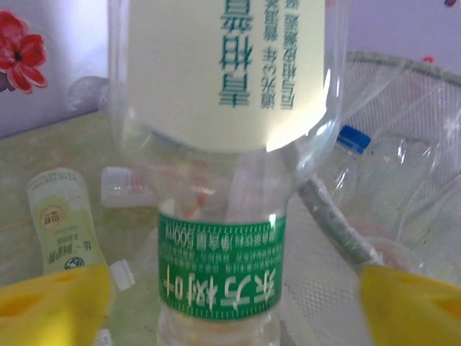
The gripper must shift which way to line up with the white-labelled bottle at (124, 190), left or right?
left
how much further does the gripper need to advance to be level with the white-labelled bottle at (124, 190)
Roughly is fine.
0.24 metres
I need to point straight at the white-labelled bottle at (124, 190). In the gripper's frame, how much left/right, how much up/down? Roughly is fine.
0.14 metres to the left and 0.13 metres down
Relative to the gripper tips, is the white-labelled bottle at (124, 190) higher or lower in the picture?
higher
